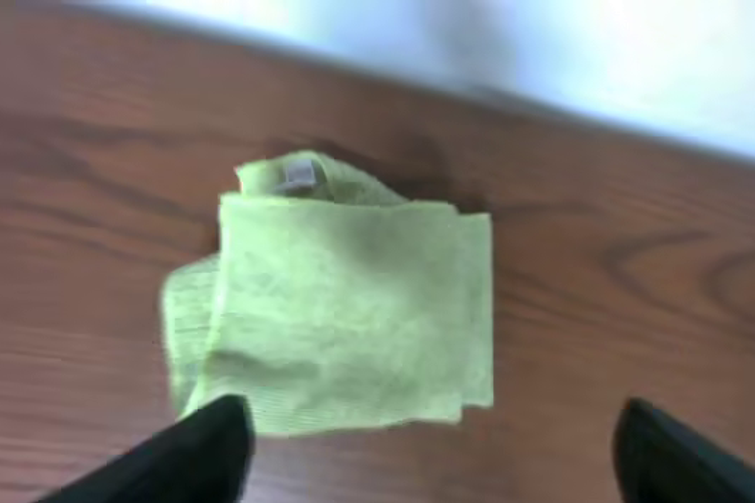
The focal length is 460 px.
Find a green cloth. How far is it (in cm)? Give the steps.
Pixel: (341, 320)
Edges: (162, 293), (492, 293)
Span in pixels = 492 − 162 = 330 px
True span ≈ 20.1 cm
Distance = focal length × true span / span in pixels = 460 × 20.1 / 330 = 28.0 cm
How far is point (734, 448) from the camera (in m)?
0.343
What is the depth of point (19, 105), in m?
0.291
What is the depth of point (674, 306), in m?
0.353
